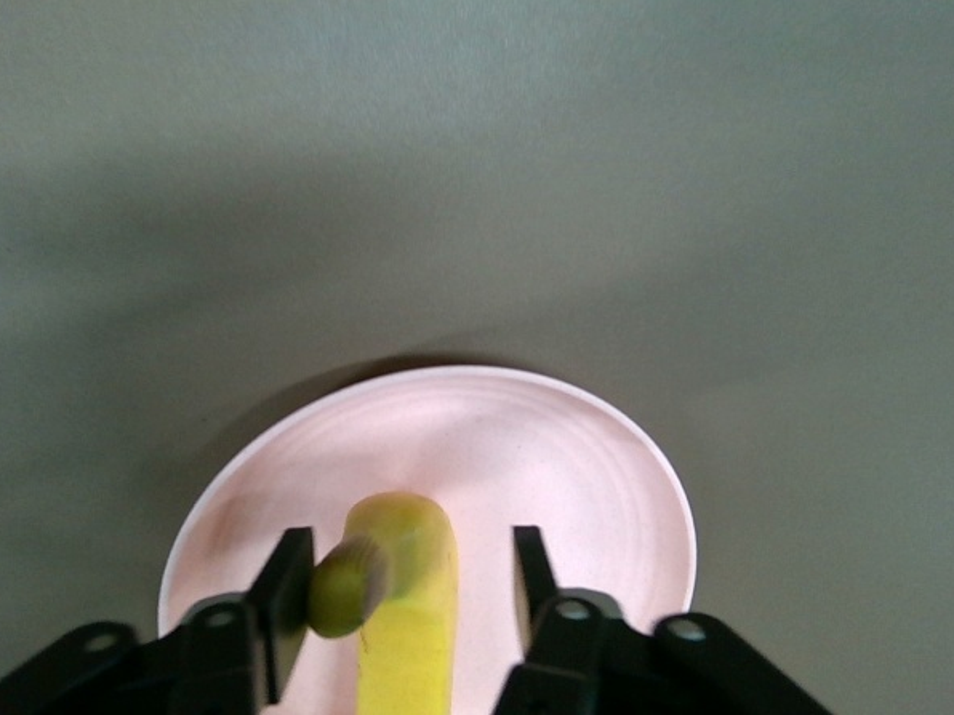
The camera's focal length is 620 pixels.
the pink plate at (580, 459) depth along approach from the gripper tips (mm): 64
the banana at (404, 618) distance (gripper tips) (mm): 20
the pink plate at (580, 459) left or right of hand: right
